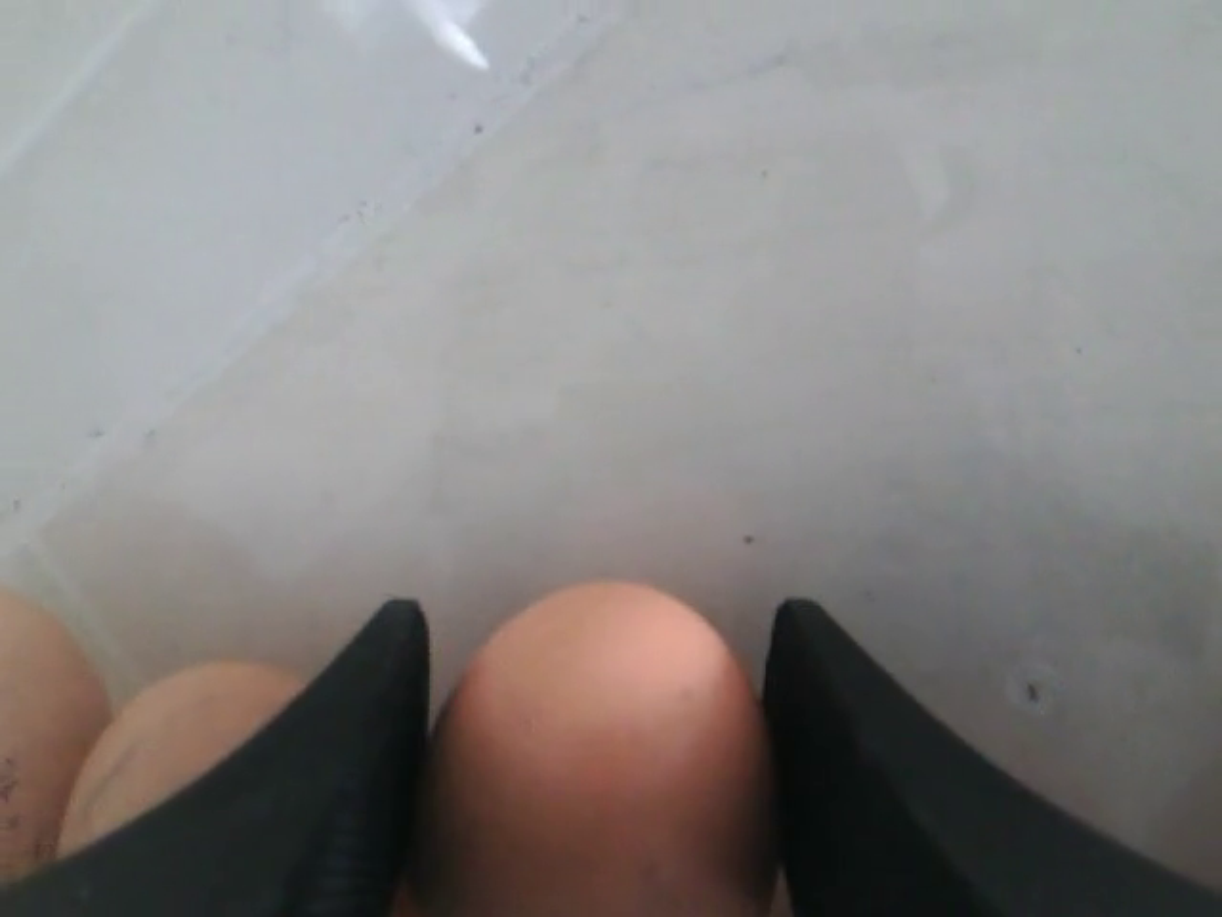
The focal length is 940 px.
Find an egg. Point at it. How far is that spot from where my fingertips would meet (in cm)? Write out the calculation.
Where the fingertips would meet: pixel (603, 669), depth ≈ 12.0 cm
Egg: pixel (600, 768), depth ≈ 9.3 cm
Ahead = object depth − fingertip depth = 9.3 − 12.0 = -2.7 cm
Right of the fingertips ≈ 0.0 cm
Down from the fingertips ≈ 0.2 cm
Distance = √(ahead² + right² + down²) = √((-2.7)² + 0.0² + 0.2²) = 2.7 cm
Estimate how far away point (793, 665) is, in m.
0.11
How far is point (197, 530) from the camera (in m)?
0.15
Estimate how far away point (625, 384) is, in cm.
12.9
